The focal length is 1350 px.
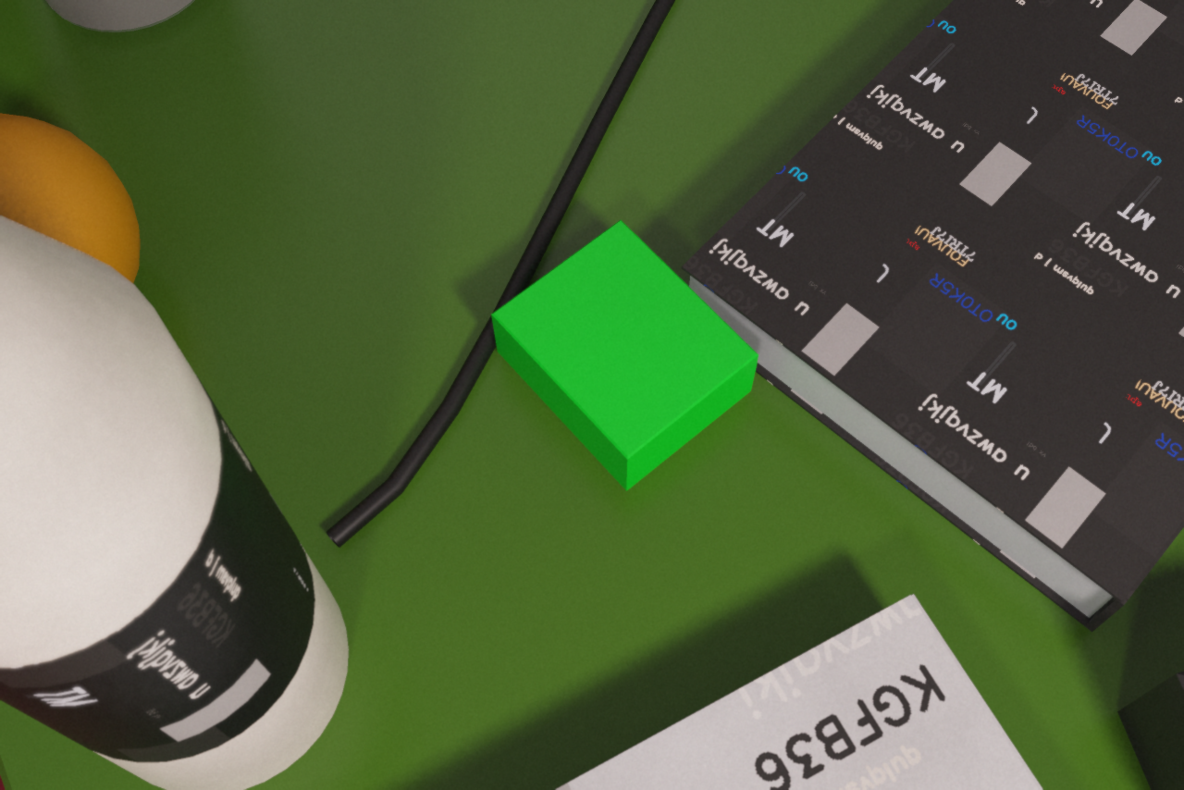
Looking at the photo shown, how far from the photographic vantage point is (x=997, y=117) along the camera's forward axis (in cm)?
35.3

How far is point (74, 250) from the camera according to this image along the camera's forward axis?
19.3 cm

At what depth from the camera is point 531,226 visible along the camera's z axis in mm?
367

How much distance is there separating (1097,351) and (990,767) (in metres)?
0.105

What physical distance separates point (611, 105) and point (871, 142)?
7.4 centimetres

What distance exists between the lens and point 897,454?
1.076 ft

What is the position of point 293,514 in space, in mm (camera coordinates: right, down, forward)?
(-73, 29, 332)

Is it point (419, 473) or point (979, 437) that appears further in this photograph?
point (419, 473)

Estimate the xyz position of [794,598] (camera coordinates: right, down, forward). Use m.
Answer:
(0.048, 0.048, 0.321)

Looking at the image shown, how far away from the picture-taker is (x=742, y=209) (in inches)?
13.44

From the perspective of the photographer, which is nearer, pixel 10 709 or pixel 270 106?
pixel 10 709

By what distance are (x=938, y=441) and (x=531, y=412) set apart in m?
0.100

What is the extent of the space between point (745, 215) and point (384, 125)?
0.361 feet

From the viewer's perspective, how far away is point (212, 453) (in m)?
0.209

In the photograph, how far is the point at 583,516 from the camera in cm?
33.1

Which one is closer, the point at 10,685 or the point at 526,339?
the point at 10,685

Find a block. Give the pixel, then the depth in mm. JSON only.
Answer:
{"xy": [624, 352], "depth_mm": 326}

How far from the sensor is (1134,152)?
0.347m
